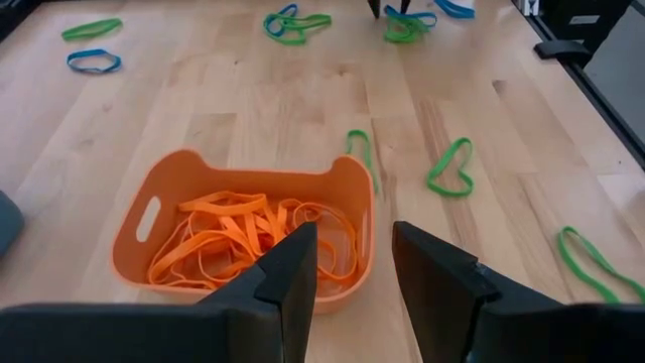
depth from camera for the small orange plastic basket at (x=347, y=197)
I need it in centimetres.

24

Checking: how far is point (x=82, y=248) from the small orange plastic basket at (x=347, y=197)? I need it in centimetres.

21

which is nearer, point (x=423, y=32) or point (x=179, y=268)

point (x=179, y=268)

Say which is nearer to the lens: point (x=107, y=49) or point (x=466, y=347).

point (x=466, y=347)

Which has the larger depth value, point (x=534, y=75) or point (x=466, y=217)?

point (x=534, y=75)

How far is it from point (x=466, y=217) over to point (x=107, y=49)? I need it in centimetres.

48

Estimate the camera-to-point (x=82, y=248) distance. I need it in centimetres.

25

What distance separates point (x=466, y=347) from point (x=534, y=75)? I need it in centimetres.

40

